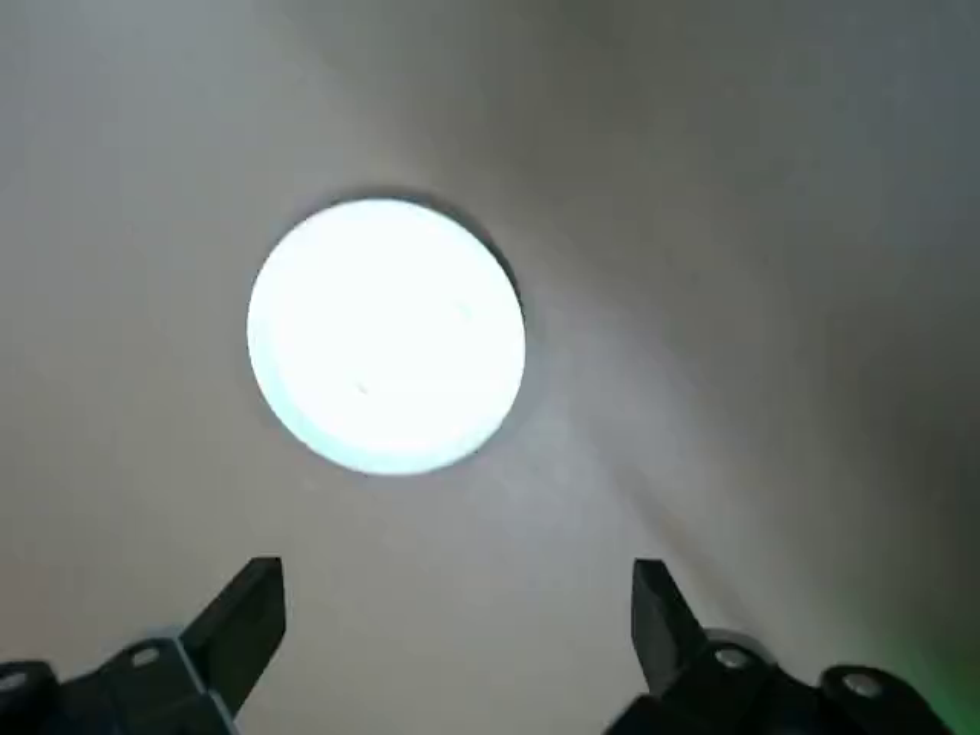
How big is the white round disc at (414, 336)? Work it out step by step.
Real span ≈ 18.5 cm
Edges: (248, 336), (524, 336)
Span in the image = 524 - 248 = 276 px
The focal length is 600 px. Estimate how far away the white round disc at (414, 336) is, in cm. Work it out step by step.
Depth = focal length · real span / span in the image = 600 · 18.5 / 276 = 40.2 cm
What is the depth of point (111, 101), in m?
0.375
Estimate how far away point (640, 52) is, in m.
0.355
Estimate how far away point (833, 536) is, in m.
0.440
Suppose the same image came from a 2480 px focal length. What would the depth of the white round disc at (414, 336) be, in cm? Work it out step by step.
Depth = focal length · real span / span in the image = 2480 · 18.5 / 276 = 166.2 cm
